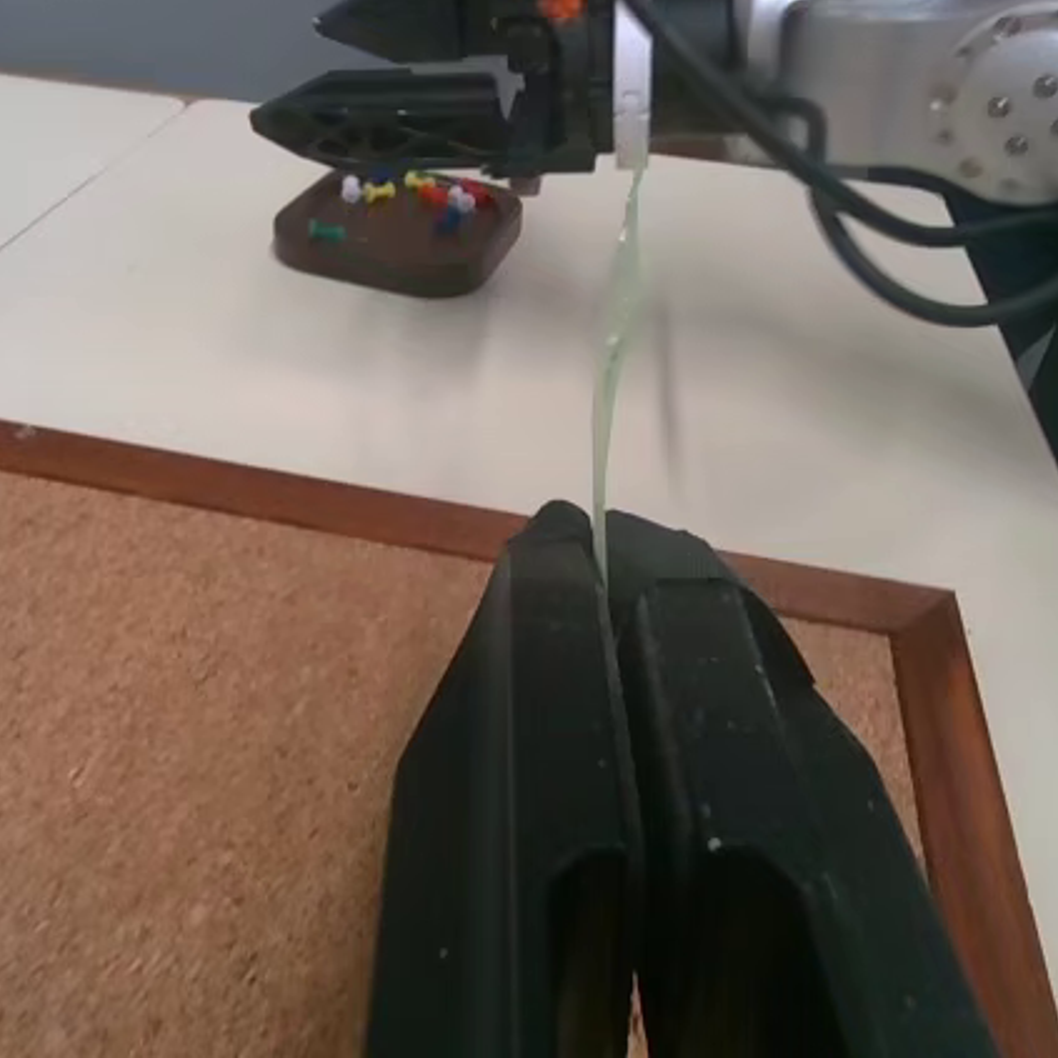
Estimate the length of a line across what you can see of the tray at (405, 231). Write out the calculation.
True size ≈ 9.6 cm
Endpoints: (280, 211), (510, 249)
Apparent size = √((510 − 280)² + (249 − 211)²) = 233 px
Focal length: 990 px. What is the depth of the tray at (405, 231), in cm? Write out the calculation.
Depth = focal length × true size ÷ apparent size = 990 × 9.6 ÷ 233 = 40.8 cm
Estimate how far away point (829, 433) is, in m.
0.318
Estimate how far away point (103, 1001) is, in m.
0.159
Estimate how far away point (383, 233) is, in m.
0.392
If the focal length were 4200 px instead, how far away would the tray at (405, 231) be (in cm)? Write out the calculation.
Depth = focal length × true size ÷ apparent size = 4200 × 9.6 ÷ 233 = 173.0 cm
